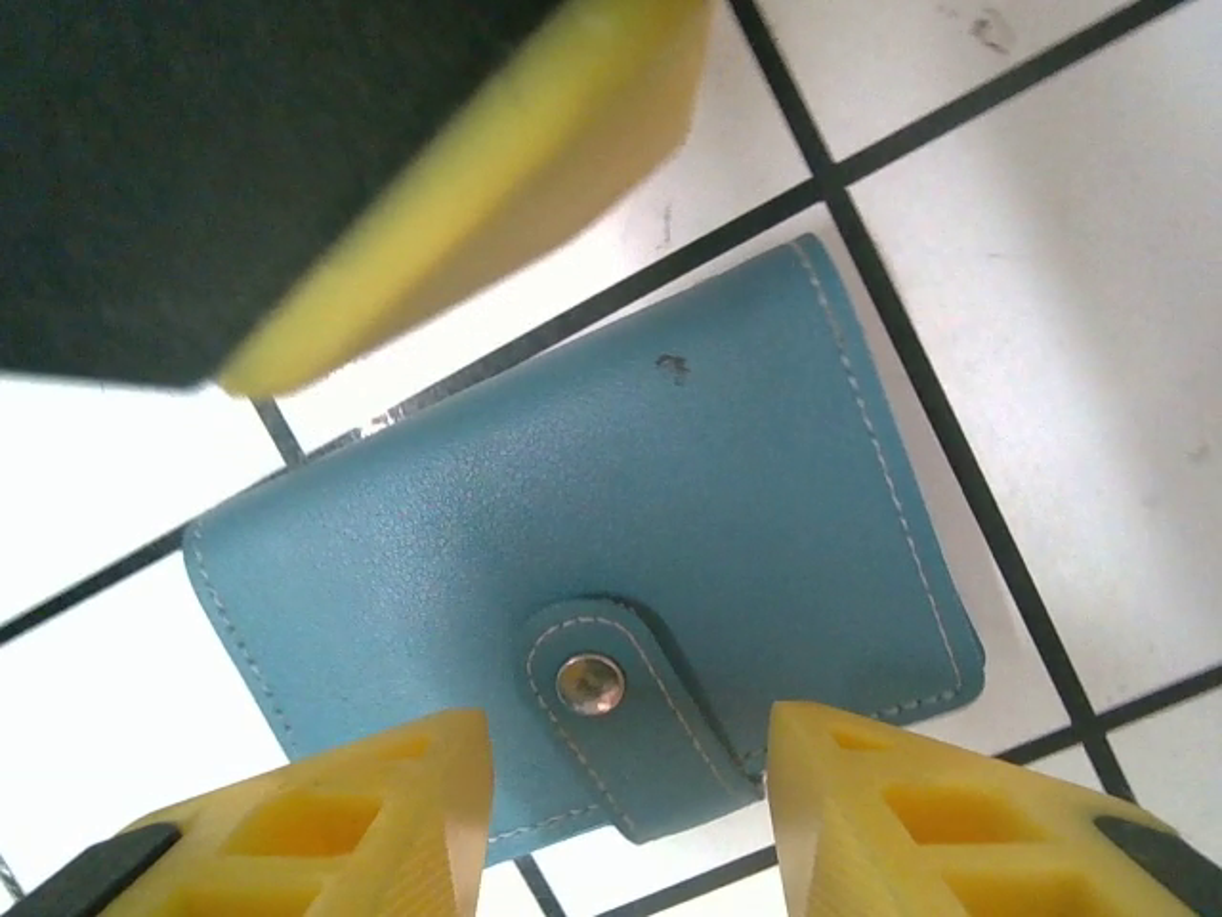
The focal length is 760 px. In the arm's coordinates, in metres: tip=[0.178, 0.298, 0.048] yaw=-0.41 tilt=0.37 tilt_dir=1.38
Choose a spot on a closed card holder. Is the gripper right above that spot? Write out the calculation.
Closed card holder: pixel (573, 516)
Spot straight below the gripper: (635, 692)
Offset right in the picture: about -0.008 m
Offset up in the picture: about 0.026 m
Picture right, in the arm's axes = (cos(yaw), sin(yaw)) = (cos(-0.41), sin(-0.41)) = (0.917, -0.399)
Picture up, in the arm's axes = (-sin(yaw), cos(yaw)) = (0.399, 0.917)
Move = offset right * picture right + offset up * picture up = -0.008 * (0.917, -0.399) + 0.026 * (0.399, 0.917) = (0.003, 0.027) m
Goal = tip + move = (0.178, 0.298) + (0.003, 0.027) = (0.181, 0.325) m
Length of the move = sqrt(0.003^2 + 0.027^2) = 0.027 m
Lined up (within 0.02 m)? 0.027 >= 0.02, so no
